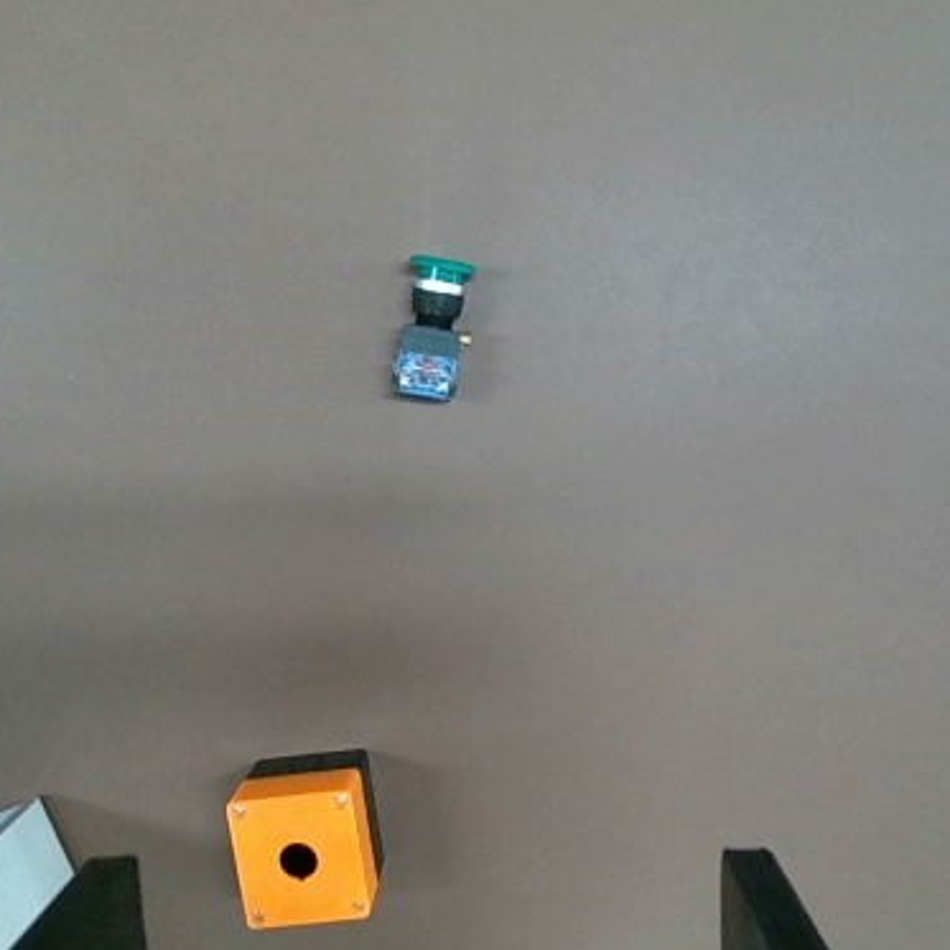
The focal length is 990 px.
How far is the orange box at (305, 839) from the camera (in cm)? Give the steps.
Real span ≈ 9.6 cm
Edge pixels: (294, 758), (317, 922)
Span in pixels = √((317 − 294)² + (922 − 758)²) = 166 px
Depth = focal length × real span ÷ span in pixels = 990 × 9.6 ÷ 166 = 57.3 cm
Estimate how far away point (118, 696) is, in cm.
61.0
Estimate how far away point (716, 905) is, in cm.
61.8
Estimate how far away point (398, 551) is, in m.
0.59
